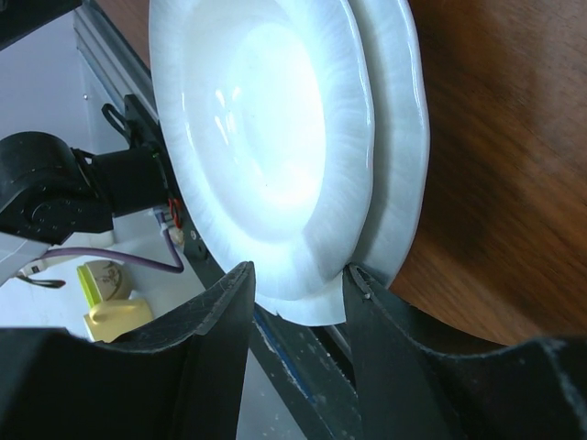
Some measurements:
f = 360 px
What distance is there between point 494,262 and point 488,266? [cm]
0.3 cm
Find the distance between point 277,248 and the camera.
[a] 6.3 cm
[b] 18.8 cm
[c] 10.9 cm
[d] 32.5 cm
[b] 18.8 cm
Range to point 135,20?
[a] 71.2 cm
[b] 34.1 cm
[b] 34.1 cm
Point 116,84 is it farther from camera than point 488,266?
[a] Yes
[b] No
[a] Yes
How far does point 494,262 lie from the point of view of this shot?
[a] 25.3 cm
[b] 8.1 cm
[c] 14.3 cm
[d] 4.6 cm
[c] 14.3 cm
